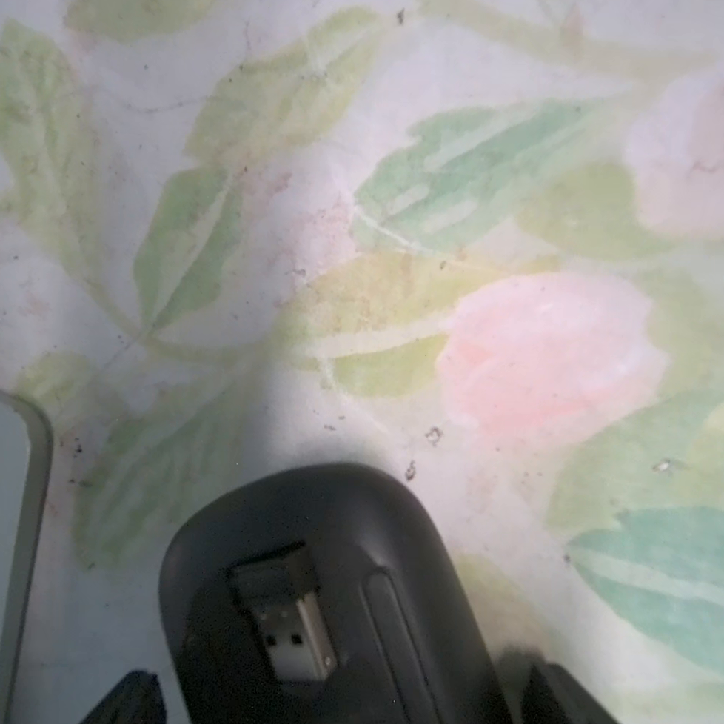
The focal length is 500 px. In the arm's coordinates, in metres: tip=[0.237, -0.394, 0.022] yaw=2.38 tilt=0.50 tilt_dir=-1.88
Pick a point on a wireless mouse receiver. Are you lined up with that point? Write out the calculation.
Wireless mouse receiver: at (289, 624)
Going straight down, the gripper lands at: (344, 676)
Error right in the image ≈ -0.003 m
Error up in the image ≈ 0.018 m
Image right, in the arm's axes = (cos(yaw), sin(yaw)) = (cos(2.38), sin(2.38)) = (-0.724, 0.690)
Image up, in the arm's axes = (-sin(yaw), cos(yaw)) = (-0.690, -0.724)
Move = error right × image right + error up × image up = -0.003 × (-0.724, 0.690) + 0.018 × (-0.690, -0.724) = (-0.010, -0.015) m
Goal = tip + move = (0.237, -0.394) + (-0.010, -0.015) = (0.227, -0.409) m
Length of the move = √((-0.010)² + (-0.015)²) = 0.018 m
Lined up (within 0.02 m)? 0.018 < 0.02, so yes
